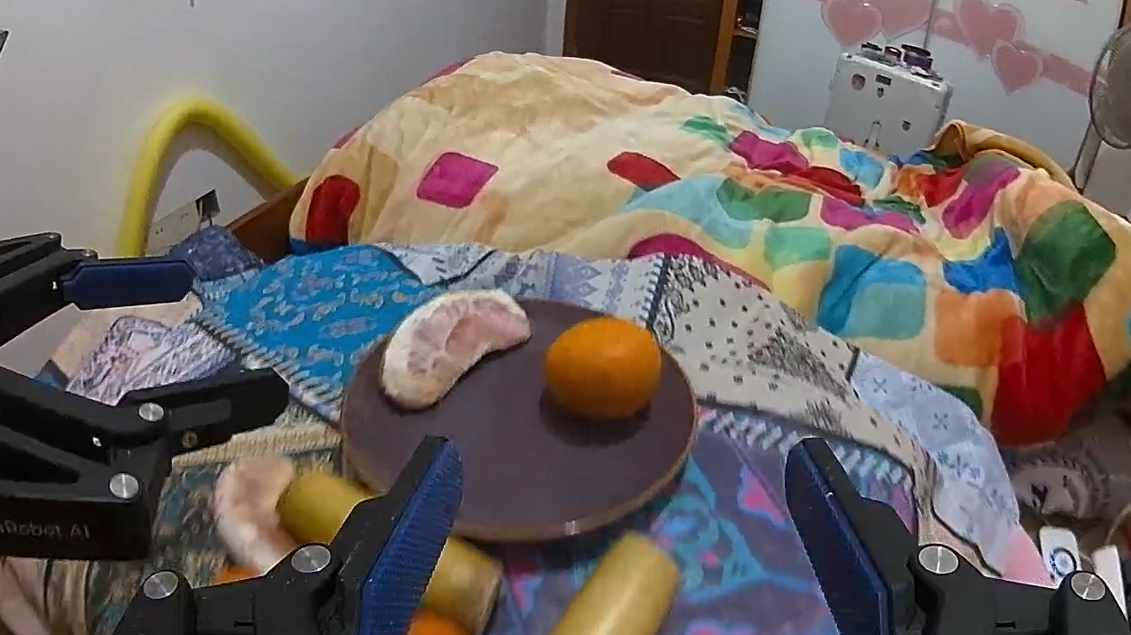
> Is the 10 cm opening of the gripper wide enough for the orange at (603, 365)?
Yes
> Image-space vertical direction needed to move the dark brown plate at (548, 475) onto the orange at (603, 365): up or down?
Up
